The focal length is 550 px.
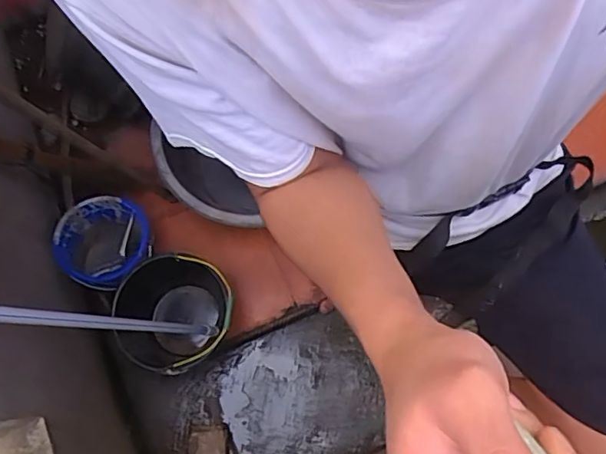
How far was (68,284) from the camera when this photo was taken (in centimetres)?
141.8

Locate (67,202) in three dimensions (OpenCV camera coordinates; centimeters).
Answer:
(-67.4, -7.2, 158.7)

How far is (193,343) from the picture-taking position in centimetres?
160.7

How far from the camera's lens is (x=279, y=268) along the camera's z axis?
160.3cm

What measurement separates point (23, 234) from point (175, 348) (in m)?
0.501

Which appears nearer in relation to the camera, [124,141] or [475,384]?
[475,384]

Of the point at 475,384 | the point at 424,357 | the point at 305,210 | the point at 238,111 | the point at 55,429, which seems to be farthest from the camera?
the point at 55,429

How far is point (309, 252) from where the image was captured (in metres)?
0.374

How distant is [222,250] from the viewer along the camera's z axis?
5.392 ft

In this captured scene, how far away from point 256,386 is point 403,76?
1.325 m

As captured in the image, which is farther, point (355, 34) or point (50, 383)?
point (50, 383)

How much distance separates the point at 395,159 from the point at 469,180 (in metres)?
0.069

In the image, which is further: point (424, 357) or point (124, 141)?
point (124, 141)

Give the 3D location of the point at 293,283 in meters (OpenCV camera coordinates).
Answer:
(-0.026, 0.161, 1.586)

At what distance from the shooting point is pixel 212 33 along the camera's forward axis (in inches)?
11.49

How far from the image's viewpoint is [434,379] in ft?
0.678

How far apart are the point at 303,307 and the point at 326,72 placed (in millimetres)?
1296

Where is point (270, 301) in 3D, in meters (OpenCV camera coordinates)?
(-0.092, 0.214, 1.588)

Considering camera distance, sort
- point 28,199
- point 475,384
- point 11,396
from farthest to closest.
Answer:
point 28,199 > point 11,396 > point 475,384

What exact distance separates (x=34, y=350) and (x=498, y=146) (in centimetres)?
95.1

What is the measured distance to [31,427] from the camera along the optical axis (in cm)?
99.7

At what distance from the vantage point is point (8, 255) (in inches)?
46.83

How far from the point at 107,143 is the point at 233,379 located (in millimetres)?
755
